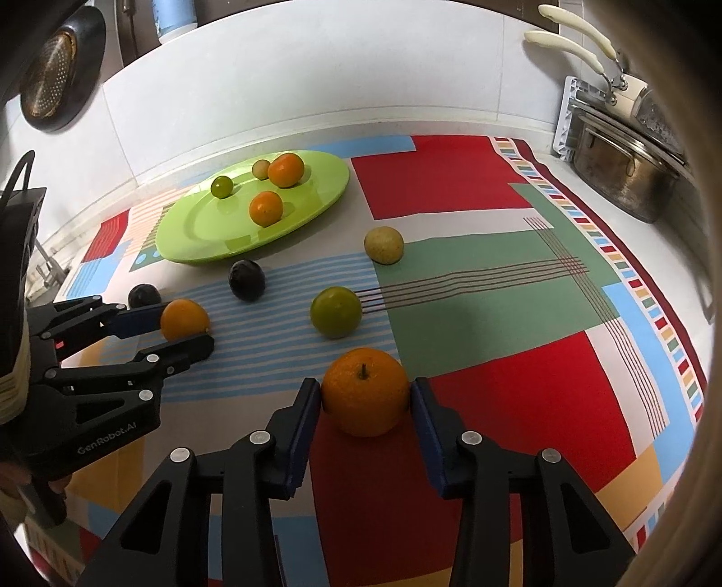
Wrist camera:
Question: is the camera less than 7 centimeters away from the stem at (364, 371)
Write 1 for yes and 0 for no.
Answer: 0

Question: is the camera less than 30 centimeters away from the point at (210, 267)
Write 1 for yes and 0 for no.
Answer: 1

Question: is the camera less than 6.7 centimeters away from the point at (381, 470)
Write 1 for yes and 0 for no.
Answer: 0

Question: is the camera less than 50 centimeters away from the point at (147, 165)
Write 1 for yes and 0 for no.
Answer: 1

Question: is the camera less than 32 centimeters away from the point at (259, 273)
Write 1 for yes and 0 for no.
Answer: 1

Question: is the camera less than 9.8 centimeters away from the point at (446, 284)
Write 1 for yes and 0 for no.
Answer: 0

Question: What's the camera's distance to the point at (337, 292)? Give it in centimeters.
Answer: 15.0

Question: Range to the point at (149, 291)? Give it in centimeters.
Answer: 17.2

